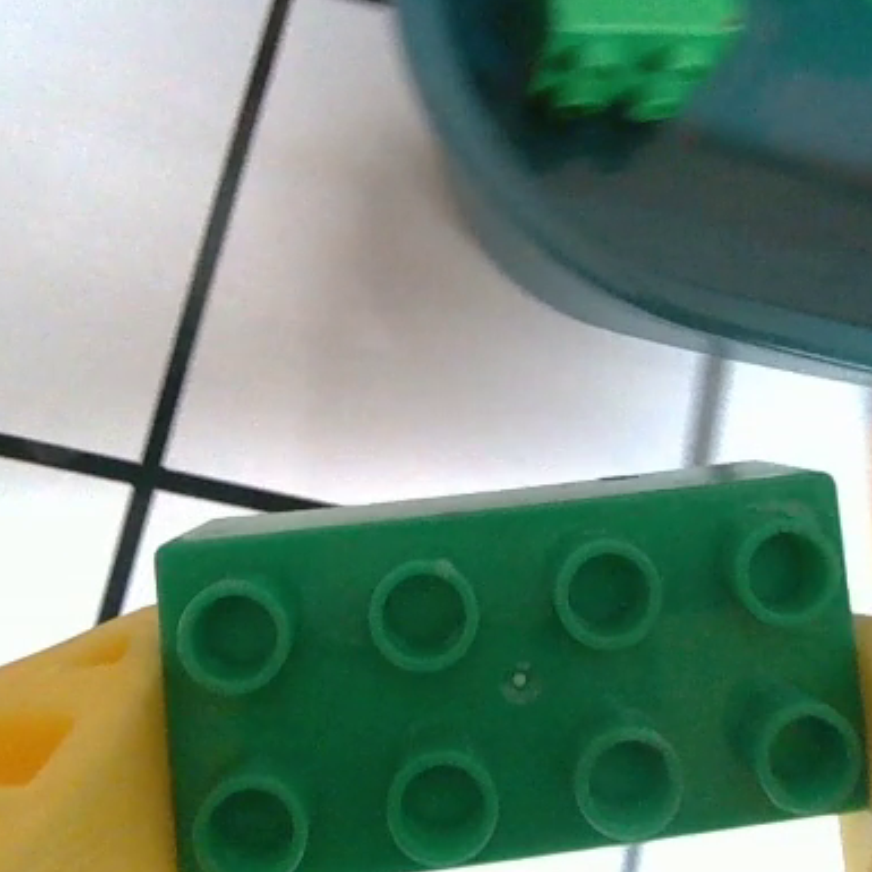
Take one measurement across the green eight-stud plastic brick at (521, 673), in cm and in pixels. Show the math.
True size ~ 5.9 cm
Opposite edges: (167, 711), (852, 638)
Size in pixels = sqrt((852 - 167)**2 + (711 - 638)**2) = 689 px
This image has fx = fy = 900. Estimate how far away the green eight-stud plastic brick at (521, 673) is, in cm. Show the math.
Depth = focal length * true size / size in pixels = 900 * 5.9 / 689 = 7.7 cm
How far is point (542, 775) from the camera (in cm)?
7.5
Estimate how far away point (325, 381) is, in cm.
16.5
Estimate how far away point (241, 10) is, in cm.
17.3
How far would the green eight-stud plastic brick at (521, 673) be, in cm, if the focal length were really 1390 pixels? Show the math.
Depth = focal length * true size / size in pixels = 1390 * 5.9 / 689 = 11.9 cm
